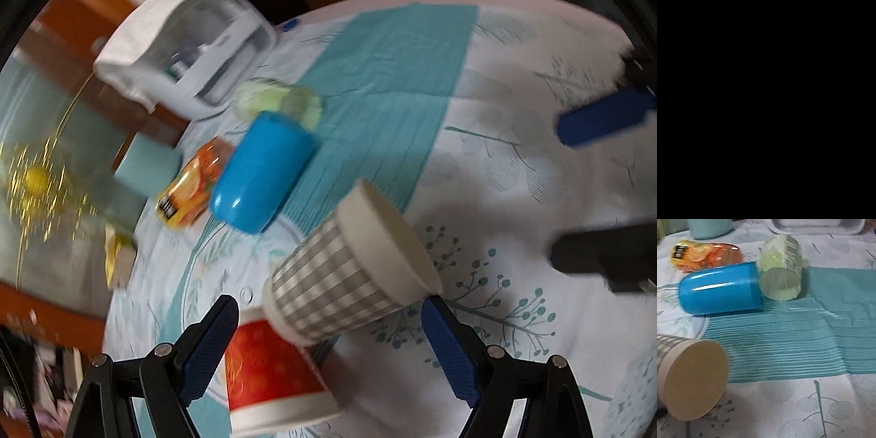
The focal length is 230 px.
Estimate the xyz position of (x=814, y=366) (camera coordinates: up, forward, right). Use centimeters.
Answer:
(-3.8, 23.5, 5.0)

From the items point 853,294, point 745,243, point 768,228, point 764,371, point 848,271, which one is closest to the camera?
point 764,371

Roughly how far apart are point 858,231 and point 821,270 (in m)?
0.252

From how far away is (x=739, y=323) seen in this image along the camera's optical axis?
291 millimetres

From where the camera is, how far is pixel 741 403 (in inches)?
8.15

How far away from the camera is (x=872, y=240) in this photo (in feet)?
1.679

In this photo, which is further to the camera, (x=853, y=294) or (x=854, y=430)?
(x=853, y=294)

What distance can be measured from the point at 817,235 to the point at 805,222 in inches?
1.55

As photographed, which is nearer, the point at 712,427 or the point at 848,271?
the point at 712,427

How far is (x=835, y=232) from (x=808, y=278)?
0.833ft

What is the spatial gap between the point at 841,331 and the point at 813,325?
0.035 m

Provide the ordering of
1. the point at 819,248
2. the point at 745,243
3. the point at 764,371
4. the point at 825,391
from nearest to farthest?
the point at 825,391 < the point at 764,371 < the point at 819,248 < the point at 745,243

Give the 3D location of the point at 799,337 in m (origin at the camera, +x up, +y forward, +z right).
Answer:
(-0.010, 0.267, 0.038)

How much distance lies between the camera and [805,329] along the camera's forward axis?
0.908 ft

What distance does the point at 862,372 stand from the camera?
0.744 ft

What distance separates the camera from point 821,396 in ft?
0.683

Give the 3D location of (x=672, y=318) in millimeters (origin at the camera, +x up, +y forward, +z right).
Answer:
(18, 311, -133)

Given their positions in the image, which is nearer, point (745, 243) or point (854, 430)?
point (854, 430)

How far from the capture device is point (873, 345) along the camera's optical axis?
255 mm

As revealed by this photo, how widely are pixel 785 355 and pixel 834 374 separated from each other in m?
0.057

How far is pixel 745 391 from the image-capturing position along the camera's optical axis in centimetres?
21.6

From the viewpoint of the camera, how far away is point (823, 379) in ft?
0.730

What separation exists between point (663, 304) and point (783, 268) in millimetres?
195
